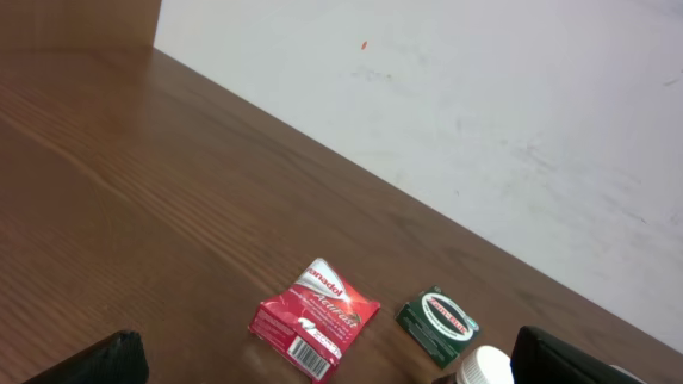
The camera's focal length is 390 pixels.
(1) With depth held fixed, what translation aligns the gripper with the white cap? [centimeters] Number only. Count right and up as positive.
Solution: (9, -10)
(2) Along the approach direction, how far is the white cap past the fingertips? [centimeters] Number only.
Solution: 7
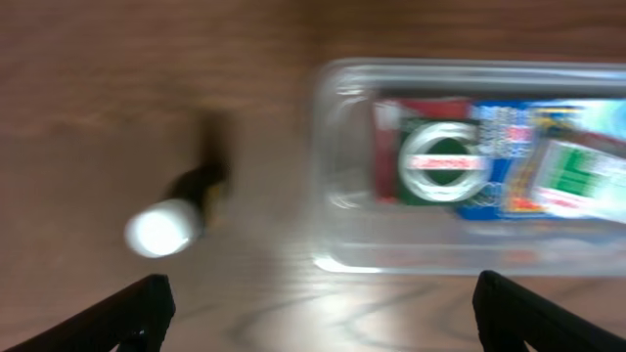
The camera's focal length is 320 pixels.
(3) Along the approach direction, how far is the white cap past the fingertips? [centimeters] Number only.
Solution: 8
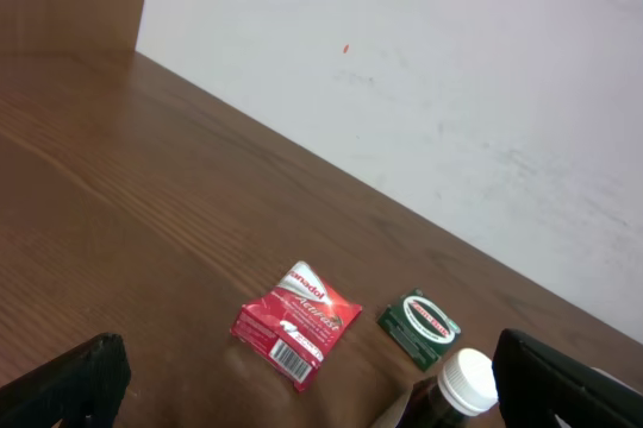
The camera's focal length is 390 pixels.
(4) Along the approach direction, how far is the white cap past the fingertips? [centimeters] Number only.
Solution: 7
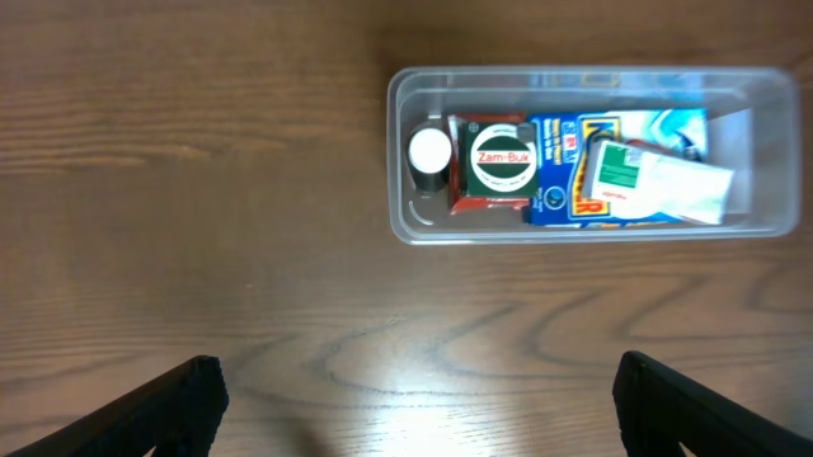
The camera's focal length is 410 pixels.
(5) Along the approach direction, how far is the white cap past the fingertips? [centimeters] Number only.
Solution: 21
